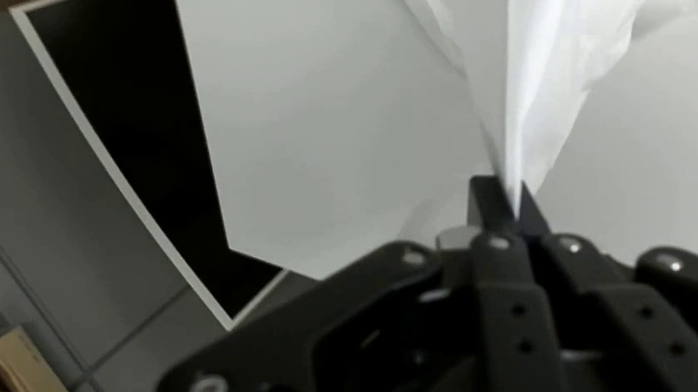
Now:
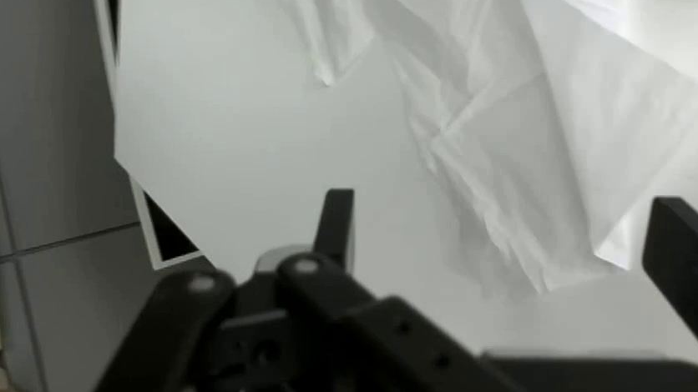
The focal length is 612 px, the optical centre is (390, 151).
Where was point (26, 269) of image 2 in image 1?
[101, 383]
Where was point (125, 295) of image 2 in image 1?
hidden
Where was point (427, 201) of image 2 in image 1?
[673, 185]
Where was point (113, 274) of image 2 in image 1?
[181, 349]
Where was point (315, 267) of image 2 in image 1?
on the gripper
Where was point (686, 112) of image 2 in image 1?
out of view
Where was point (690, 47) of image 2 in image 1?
out of view
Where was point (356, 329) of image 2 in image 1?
on the gripper
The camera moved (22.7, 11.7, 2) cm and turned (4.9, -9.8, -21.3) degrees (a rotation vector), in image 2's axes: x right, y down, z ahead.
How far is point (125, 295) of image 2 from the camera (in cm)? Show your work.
In image 1: hidden, so can't triangulate
Depth by eye ≈ 132.0 cm
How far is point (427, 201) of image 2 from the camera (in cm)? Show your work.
In image 1: (673, 185)
Lens distortion: small
Without the rotation = (673, 185) rotated by (-4.9, 9.8, 21.3) degrees = (769, 376)
Parallax in x = 769 - 427 = 342 px
Pixels from centre = 769 - 390 = 379 px
Depth = (focal length × move right - pixels from centre × move ahead) / parallax = (612 × 22.7 - 379 × 2) / 342 = (13892.4 - 758) / 342 = 13134.4 / 342 = 38.4 cm
